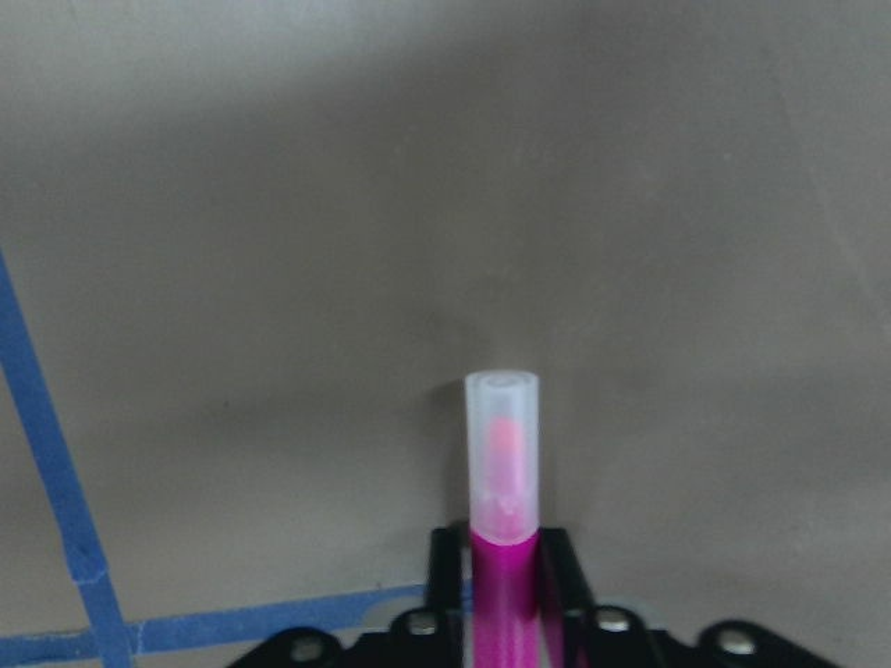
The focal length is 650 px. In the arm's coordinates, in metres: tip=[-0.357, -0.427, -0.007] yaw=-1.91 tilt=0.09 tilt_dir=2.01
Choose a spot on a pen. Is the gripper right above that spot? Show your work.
Pen: pixel (503, 397)
Going straight down, the gripper lands at: (499, 568)
Offset right in the picture ≈ 0.001 m
Offset up in the picture ≈ 0.046 m
Picture right, in the arm's axes = (cos(yaw), sin(yaw)) = (cos(-1.91), sin(-1.91)) = (-0.333, -0.943)
Picture up, in the arm's axes = (-sin(yaw), cos(yaw)) = (0.943, -0.333)
Move = offset right × picture right + offset up × picture up = 0.001 × (-0.333, -0.943) + 0.046 × (0.943, -0.333) = (0.043, -0.016) m
New position = tip + move = (-0.357, -0.427) + (0.043, -0.016) = (-0.314, -0.443) m
Length of the move = √(0.043² + (-0.016)²) = 0.046 m
Lined up (within 0.02 m)? 0.046 ≥ 0.02, so no
